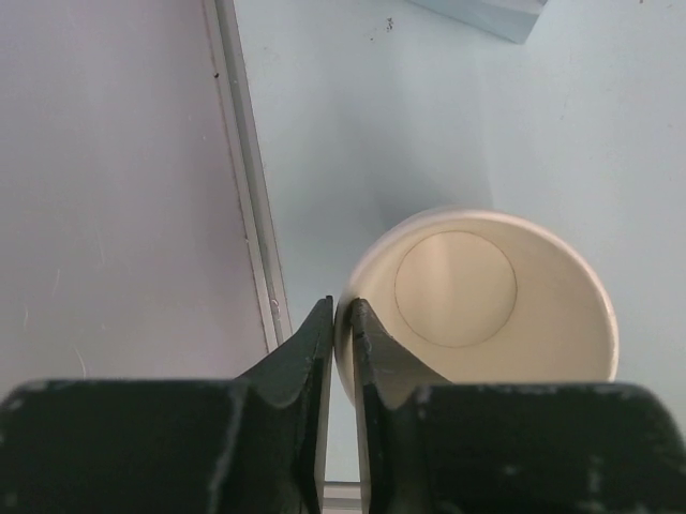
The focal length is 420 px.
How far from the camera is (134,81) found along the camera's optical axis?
25.7 cm

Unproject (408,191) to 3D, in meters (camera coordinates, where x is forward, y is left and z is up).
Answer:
(0.281, -0.042, 0.046)

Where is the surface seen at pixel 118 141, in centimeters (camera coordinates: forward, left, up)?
(24.1, 13.2, 6.9)

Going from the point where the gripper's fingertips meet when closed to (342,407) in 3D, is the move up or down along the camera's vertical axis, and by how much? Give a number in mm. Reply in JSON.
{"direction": "down", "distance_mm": 96}

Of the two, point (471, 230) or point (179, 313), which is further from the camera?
point (179, 313)

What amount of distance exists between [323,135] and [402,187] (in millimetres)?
66

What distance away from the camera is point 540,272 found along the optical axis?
16.5 centimetres

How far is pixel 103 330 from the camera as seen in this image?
21.9 centimetres

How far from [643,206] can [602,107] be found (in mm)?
64

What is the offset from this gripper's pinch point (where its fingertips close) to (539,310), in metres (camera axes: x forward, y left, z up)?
(0.022, -0.081, -0.003)

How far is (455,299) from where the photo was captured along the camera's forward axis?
19.8 cm

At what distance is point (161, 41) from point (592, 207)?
30.5 centimetres

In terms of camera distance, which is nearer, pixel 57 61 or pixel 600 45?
pixel 57 61

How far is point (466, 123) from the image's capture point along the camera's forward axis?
26.5cm

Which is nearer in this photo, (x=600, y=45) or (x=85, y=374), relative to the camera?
(x=85, y=374)

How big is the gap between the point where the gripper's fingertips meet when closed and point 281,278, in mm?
177

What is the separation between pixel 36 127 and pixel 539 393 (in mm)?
237

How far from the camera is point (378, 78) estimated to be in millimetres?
273

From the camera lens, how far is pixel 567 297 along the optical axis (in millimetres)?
155

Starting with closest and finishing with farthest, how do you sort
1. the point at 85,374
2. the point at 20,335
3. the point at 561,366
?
the point at 561,366, the point at 20,335, the point at 85,374

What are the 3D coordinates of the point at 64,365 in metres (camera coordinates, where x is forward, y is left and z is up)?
(0.196, 0.133, -0.050)

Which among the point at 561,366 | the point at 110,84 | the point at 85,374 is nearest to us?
the point at 561,366

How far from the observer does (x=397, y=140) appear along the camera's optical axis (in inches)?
10.91

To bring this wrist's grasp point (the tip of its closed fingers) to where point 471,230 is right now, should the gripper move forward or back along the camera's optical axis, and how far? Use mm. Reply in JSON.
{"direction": "forward", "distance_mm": 38}

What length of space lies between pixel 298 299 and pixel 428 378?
0.239m

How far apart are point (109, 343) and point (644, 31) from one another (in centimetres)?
34.3

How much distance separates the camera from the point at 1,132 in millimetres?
178
